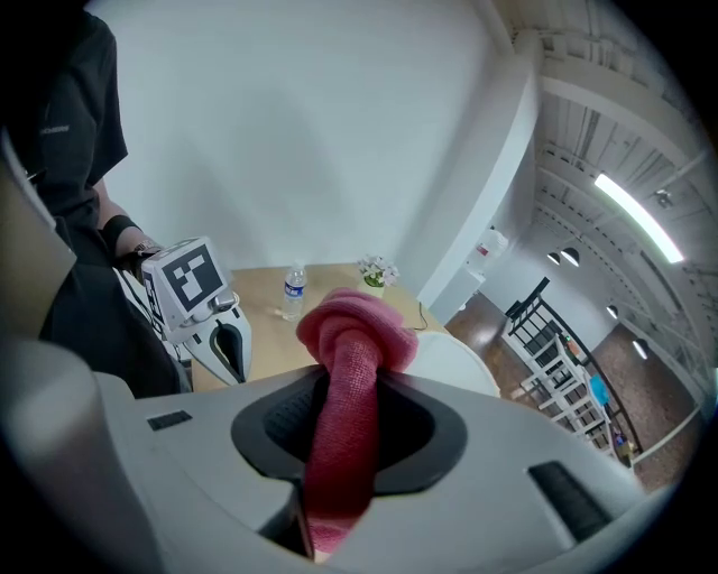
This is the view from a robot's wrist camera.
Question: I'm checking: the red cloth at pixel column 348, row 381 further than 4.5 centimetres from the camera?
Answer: Yep

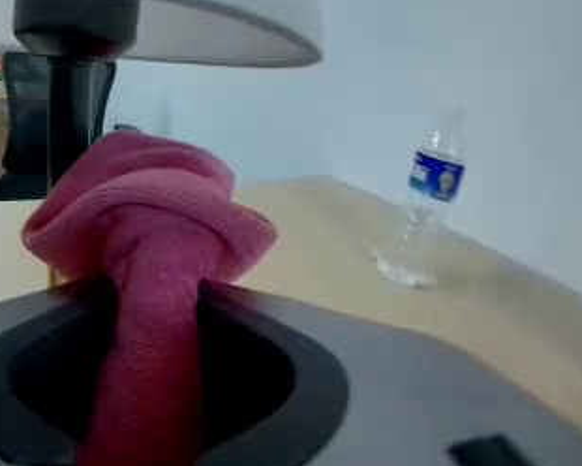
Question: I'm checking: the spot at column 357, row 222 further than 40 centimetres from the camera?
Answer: Yep

